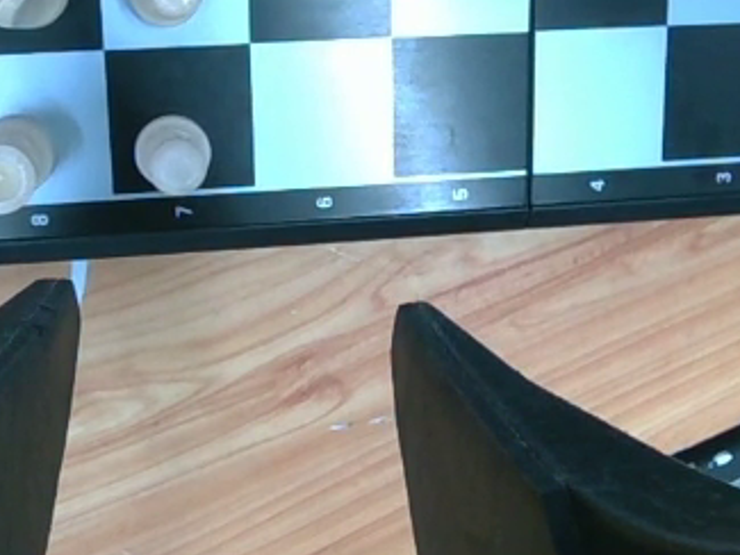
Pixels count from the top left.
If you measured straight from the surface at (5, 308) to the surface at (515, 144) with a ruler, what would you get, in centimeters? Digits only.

13.6

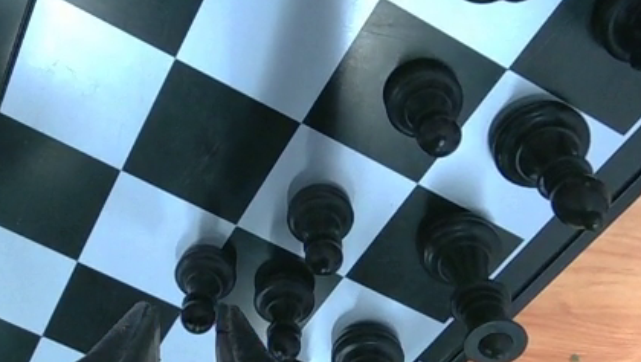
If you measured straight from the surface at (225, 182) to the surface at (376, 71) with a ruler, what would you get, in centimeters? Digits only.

4.3

